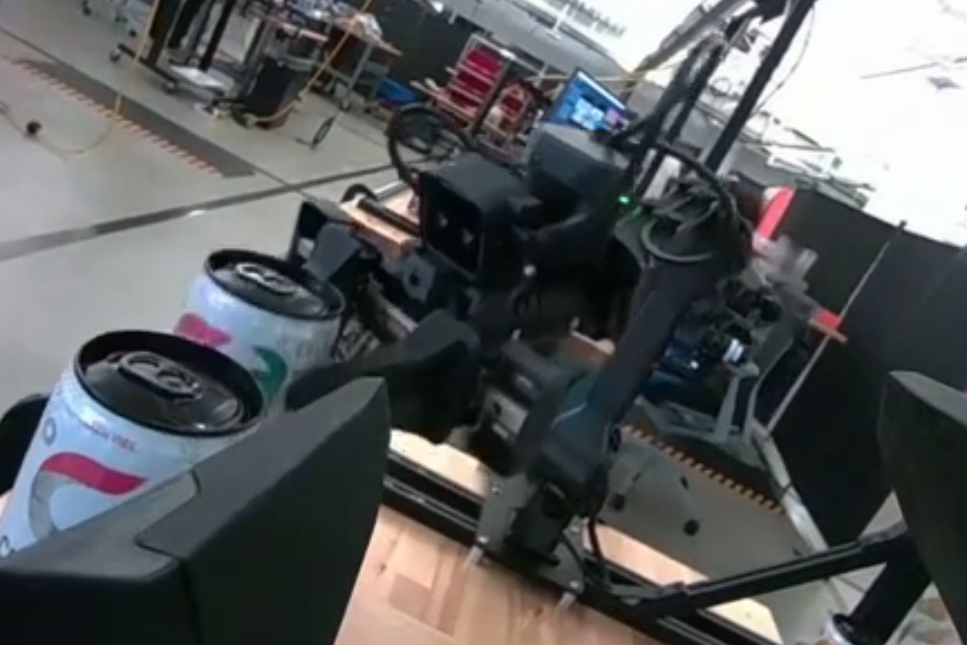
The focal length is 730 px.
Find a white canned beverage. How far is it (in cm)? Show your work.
Position in the image: (260, 312)
Opposite edges: (204, 269), (318, 363)
Size in the image = √((318 − 204)² + (363 − 269)²) = 148 px
Actual size ≈ 5.4 cm
Depth = focal length × actual size / size in the image = 730 × 5.4 / 148 = 26.6 cm
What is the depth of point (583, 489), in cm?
72.8
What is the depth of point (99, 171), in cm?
351.3
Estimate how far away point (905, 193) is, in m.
4.944
